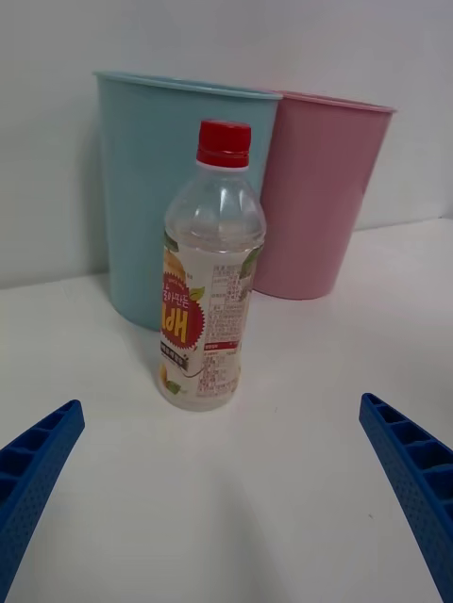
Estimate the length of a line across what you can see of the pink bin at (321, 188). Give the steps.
True size ≈ 22.6 cm
Opposite edges: (300, 299), (336, 100)
Size in pixels = √((336 - 300)² + (299 - 100)²) = 202 px
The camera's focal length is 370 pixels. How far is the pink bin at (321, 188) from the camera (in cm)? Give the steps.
Distance = focal length × true size / size in pixels = 370 × 22.6 / 202 = 41.4 cm
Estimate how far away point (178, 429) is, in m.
0.280
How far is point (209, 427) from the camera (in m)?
0.284
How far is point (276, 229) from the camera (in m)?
0.429
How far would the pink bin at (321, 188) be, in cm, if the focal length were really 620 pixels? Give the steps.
Distance = focal length × true size / size in pixels = 620 × 22.6 / 202 = 69.4 cm
